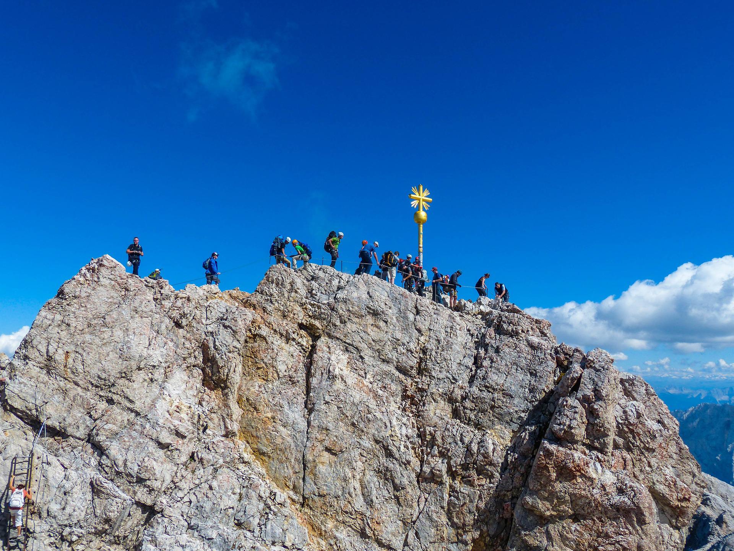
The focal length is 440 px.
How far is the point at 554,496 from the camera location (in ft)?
75.5

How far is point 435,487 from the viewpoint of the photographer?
80.4 feet

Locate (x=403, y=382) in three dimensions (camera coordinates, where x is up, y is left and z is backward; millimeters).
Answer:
(-6475, -2235, -26719)

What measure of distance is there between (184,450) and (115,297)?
29.1 ft

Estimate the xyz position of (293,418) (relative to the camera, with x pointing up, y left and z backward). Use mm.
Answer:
(-7892, 4100, -24438)

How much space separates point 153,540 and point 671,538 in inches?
1041

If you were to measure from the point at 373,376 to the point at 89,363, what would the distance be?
15.0 m

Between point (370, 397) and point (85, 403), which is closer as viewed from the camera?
point (85, 403)

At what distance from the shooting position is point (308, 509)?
23312 mm

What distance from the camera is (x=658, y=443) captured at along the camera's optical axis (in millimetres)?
24609

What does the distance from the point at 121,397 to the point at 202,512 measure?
6.88m

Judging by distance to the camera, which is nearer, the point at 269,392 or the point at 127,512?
the point at 127,512

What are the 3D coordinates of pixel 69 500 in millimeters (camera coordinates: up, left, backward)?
(-10076, 13369, -19781)

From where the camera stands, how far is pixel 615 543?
22.4 meters

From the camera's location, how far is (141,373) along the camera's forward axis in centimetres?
2269

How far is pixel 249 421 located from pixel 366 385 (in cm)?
687

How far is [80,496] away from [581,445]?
24917 mm

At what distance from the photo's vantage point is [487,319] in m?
29.6

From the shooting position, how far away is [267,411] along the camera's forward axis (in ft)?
80.5

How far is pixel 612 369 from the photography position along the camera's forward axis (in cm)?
2569
